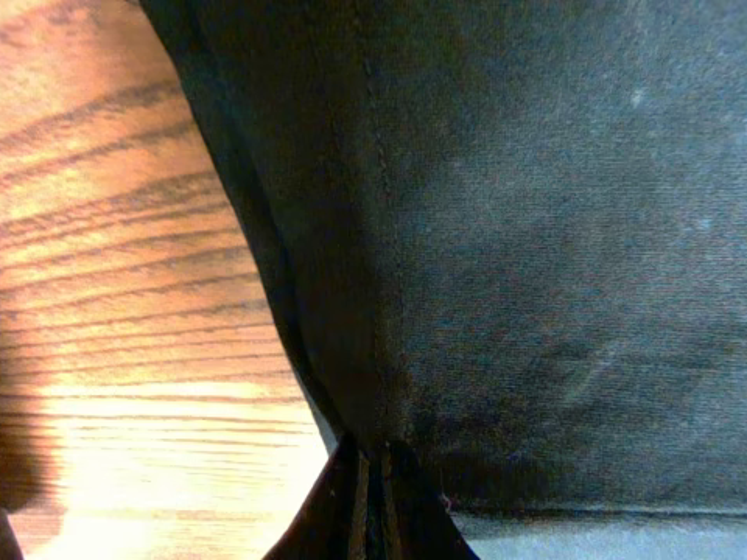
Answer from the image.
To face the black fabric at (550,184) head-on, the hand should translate 3 cm to the right and 5 cm up.
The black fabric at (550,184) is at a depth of 9 cm.
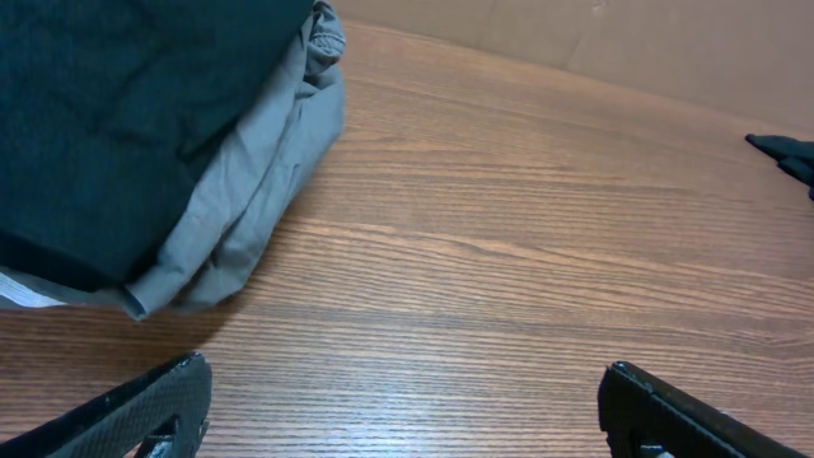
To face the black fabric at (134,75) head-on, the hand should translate 10 cm to the left and 6 cm up.
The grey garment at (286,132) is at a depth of 21 cm.
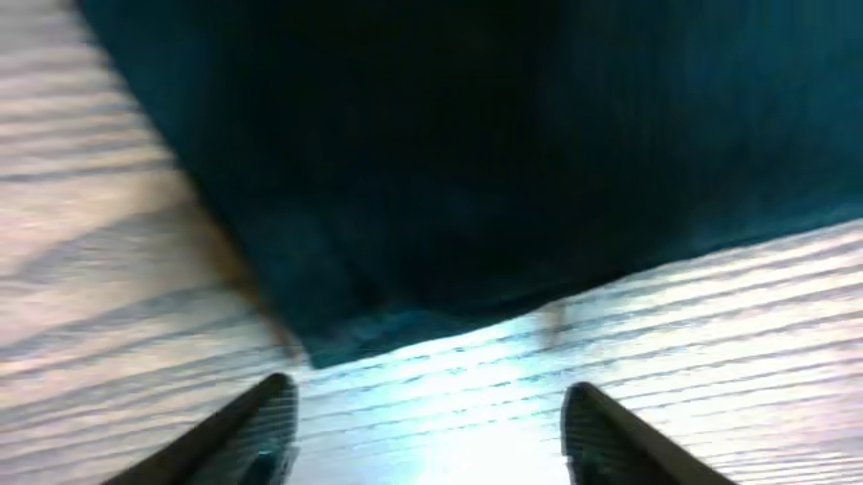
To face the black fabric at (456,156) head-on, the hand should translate 0 cm to the right and 5 cm up.
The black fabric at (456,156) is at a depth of 8 cm.
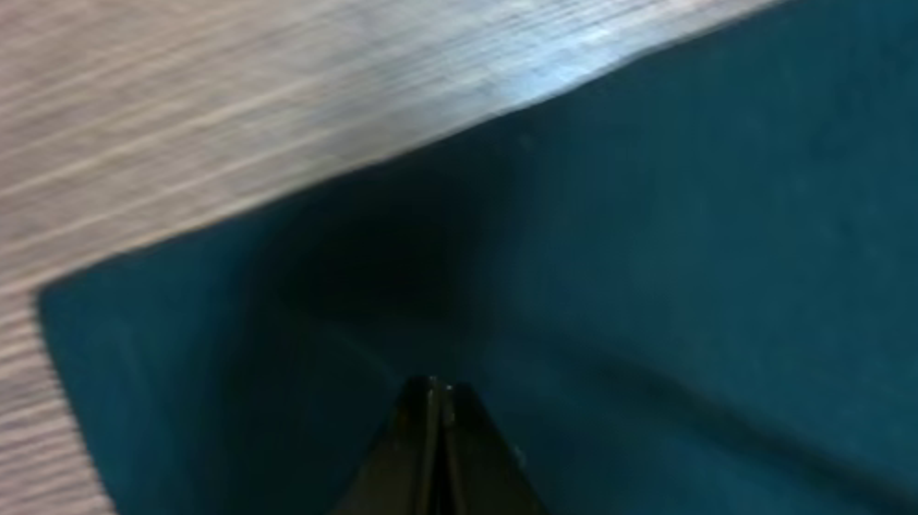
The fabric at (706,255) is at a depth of 14 cm.
